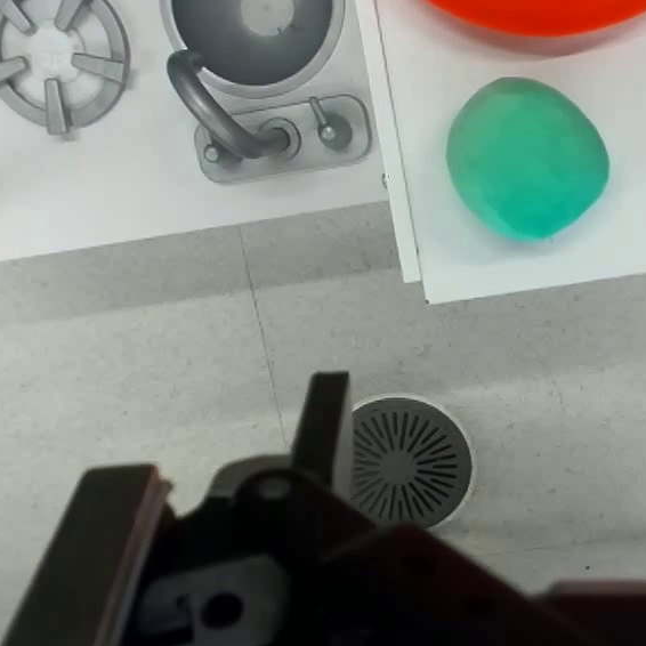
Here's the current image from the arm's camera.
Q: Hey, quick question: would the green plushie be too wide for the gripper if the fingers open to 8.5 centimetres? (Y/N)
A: N
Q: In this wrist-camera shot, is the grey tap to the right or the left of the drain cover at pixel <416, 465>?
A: left
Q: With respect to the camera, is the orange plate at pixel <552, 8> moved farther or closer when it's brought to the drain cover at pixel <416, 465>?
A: farther
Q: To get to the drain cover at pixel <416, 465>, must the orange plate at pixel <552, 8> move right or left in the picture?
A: left
